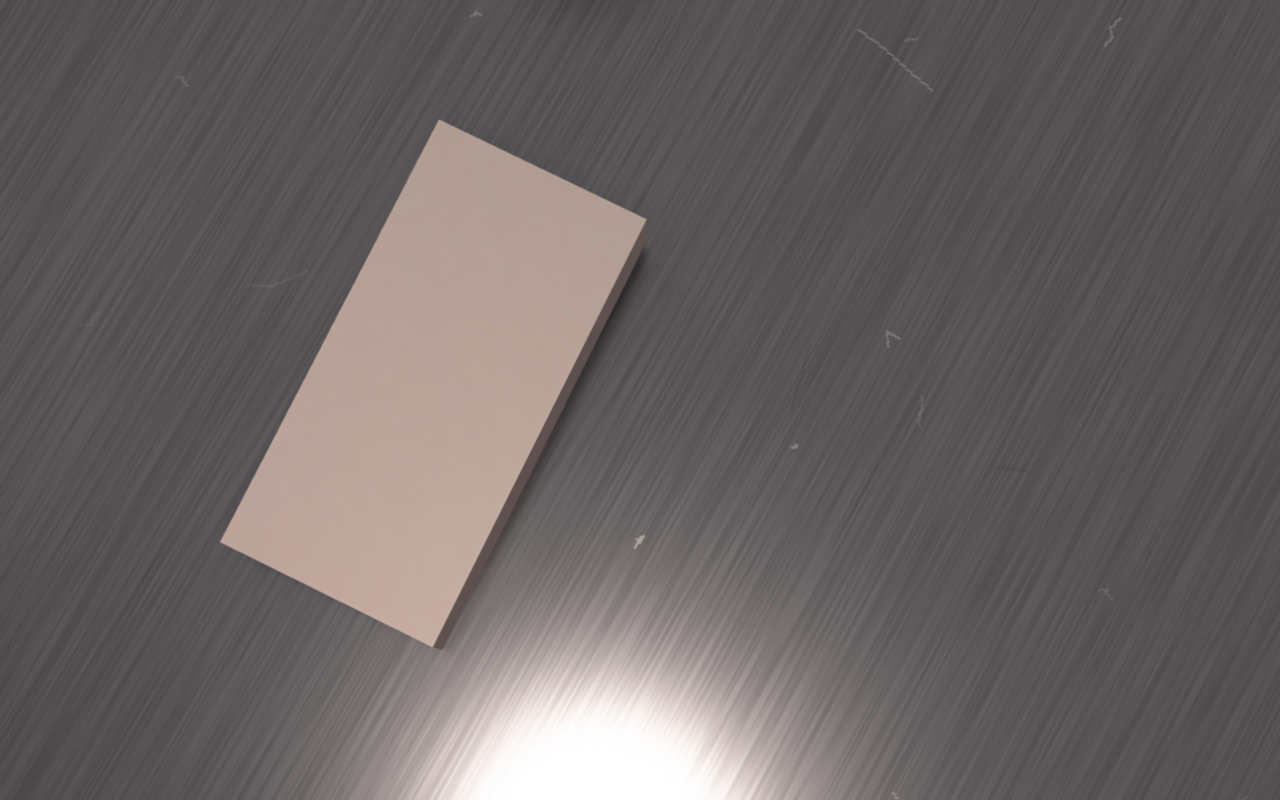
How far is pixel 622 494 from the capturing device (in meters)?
0.47

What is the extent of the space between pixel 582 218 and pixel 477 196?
2.3 centimetres

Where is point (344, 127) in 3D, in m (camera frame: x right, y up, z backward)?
(-0.068, 0.063, -0.485)

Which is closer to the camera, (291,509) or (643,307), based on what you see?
(291,509)

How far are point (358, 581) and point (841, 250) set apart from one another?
0.13 m

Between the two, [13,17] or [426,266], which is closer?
[426,266]

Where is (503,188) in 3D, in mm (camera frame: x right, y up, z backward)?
(-30, 46, -458)

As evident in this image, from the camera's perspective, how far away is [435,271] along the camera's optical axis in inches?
17.91

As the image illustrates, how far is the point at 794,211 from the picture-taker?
48.4 centimetres

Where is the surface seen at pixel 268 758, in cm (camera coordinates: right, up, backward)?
(-8.2, -7.9, -46.5)

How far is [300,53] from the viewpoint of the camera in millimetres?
488

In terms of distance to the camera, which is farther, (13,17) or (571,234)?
(13,17)

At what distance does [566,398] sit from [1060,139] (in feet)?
0.42

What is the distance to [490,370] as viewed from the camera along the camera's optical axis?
17.79 inches

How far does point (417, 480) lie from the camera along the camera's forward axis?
44.9cm

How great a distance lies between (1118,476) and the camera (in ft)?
1.56

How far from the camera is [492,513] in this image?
448 millimetres

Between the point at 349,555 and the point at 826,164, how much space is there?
14.1cm

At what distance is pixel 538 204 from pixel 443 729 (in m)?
0.12

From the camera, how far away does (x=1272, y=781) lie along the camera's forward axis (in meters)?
0.47
